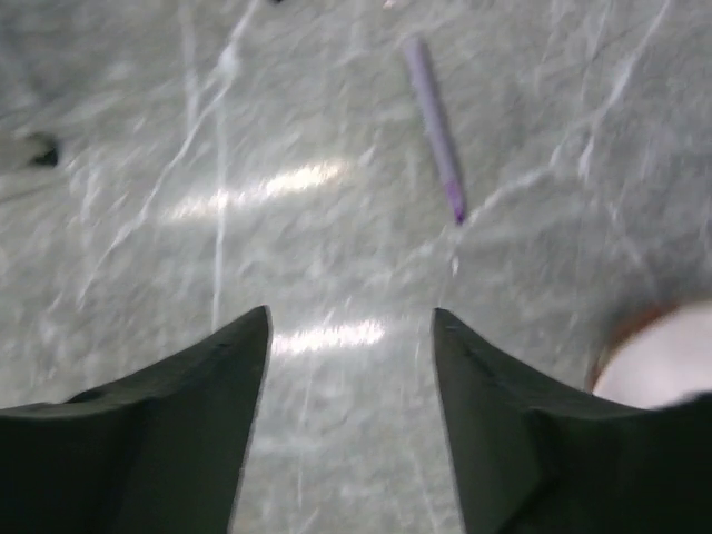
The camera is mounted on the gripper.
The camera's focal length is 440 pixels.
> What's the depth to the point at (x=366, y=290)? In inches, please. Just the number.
11.0
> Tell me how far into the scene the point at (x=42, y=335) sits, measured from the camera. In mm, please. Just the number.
340
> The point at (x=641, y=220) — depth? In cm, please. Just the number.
23.8
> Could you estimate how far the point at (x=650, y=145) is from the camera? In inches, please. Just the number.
9.0
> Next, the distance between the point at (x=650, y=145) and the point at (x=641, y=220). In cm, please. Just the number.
4.0
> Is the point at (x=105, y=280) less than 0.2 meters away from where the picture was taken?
No
